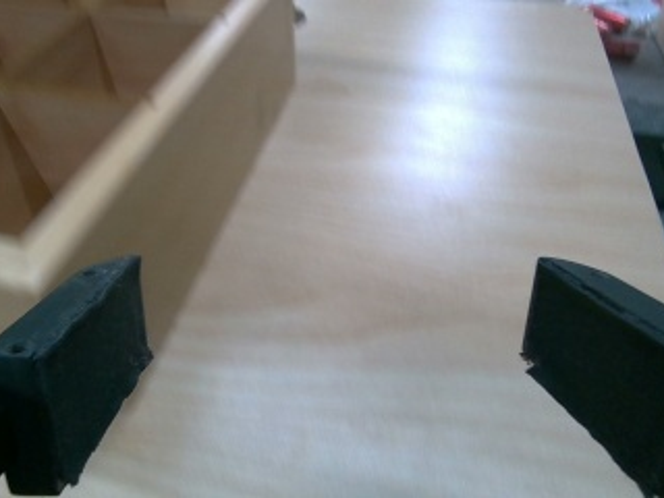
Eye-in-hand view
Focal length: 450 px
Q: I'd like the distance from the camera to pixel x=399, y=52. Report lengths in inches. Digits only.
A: 13.1
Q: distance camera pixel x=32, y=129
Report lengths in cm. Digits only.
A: 17.3
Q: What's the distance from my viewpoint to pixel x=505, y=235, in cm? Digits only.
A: 21.8
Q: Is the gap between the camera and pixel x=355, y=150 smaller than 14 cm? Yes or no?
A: No
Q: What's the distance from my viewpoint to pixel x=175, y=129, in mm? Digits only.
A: 154
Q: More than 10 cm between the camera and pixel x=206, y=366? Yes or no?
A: Yes
